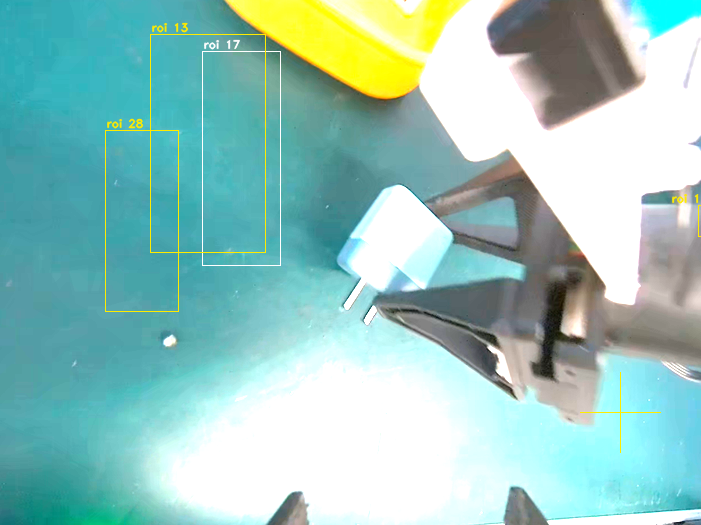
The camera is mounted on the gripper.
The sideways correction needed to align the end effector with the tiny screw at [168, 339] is 12 centimetres to the left.
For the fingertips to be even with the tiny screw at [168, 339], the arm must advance 10 centimetres.
